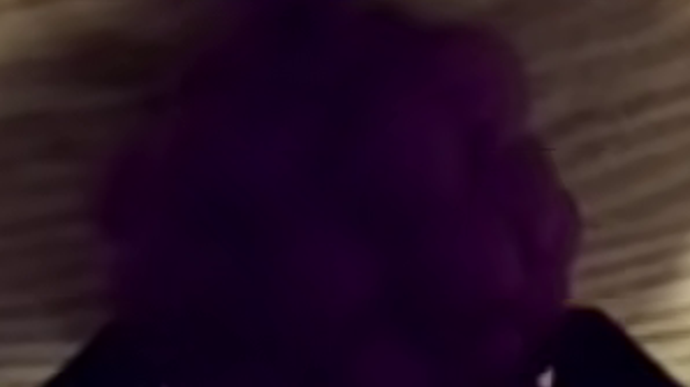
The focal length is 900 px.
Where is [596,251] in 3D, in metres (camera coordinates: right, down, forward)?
(0.042, 0.010, 0.147)

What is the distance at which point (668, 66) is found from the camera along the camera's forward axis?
0.133 meters

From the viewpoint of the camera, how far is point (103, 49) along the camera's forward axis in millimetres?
128

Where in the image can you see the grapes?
(341, 216)

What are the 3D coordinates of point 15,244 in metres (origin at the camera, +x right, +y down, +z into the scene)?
(-0.053, 0.009, 0.139)

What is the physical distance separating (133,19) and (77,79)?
0.50 inches

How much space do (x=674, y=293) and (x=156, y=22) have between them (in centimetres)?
9.9

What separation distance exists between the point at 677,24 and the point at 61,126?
95 mm

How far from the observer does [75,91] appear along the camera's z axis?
130 millimetres

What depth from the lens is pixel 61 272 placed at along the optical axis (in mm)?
141

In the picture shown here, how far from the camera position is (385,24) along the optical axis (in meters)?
0.119

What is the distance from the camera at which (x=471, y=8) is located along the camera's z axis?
128 millimetres

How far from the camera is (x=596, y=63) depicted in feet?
0.435

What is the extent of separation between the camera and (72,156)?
134 millimetres
